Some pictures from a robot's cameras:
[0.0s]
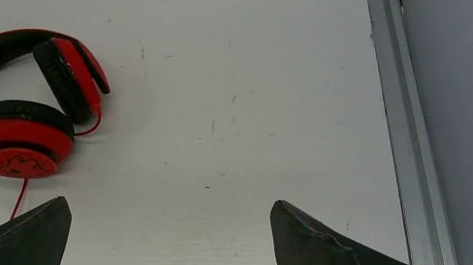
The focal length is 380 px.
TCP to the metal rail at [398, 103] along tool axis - 9.5 inches
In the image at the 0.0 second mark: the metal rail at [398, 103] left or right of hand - right
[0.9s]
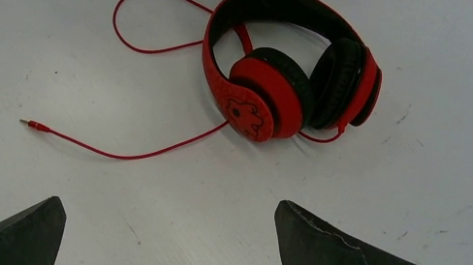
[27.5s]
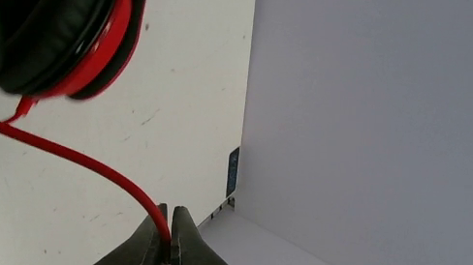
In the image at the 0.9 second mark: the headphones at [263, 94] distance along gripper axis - 7.0 inches
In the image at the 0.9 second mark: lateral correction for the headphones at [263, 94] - 2.9 inches to the right
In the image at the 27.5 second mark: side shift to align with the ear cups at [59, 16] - 1.8 inches to the left
